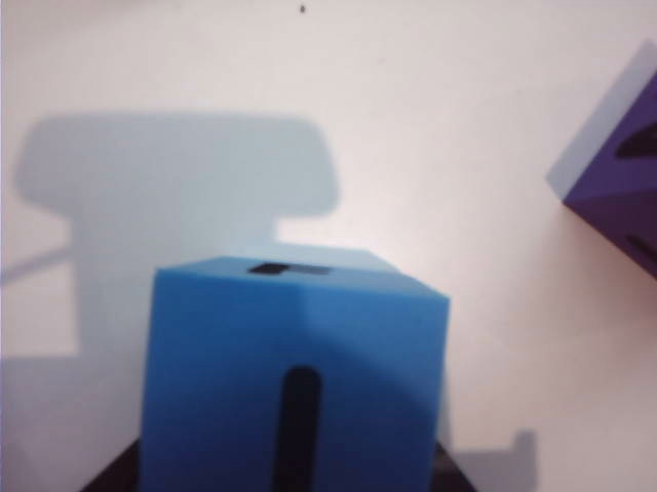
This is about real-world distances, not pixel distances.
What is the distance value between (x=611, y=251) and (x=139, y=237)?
0.132 m

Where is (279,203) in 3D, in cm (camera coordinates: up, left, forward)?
(1.2, 1.6, 12.7)

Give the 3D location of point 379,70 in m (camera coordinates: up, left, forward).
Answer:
(0.049, -0.012, 0.128)

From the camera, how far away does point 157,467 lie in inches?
2.97

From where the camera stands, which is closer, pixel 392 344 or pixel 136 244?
pixel 392 344

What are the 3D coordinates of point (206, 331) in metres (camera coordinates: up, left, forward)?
(-0.014, 0.021, 0.076)

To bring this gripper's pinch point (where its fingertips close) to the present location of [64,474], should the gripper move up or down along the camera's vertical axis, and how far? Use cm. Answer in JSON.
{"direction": "down", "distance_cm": 2.3}

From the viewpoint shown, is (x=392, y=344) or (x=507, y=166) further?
(x=507, y=166)

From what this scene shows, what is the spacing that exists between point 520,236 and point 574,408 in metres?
0.052

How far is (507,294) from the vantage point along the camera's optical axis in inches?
5.22

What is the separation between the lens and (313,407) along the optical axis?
77mm

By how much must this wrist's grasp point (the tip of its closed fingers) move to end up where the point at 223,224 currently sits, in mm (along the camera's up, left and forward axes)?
(44, 22, 32)

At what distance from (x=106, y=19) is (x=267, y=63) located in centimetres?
4.3

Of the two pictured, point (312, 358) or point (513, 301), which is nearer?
point (312, 358)

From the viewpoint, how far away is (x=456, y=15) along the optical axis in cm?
12.9

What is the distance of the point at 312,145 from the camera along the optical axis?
127 millimetres

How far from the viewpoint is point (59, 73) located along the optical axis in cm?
12.2

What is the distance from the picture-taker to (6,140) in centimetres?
12.2

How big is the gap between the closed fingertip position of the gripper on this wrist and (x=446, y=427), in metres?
0.056

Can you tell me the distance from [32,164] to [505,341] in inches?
5.39

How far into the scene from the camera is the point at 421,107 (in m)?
0.129

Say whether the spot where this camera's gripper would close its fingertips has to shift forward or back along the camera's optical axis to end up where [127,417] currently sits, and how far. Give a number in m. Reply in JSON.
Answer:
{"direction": "forward", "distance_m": 0.031}

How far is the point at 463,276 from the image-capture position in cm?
13.1

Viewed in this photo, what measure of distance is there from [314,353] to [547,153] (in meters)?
0.095

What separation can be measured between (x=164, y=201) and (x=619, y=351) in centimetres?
13.5
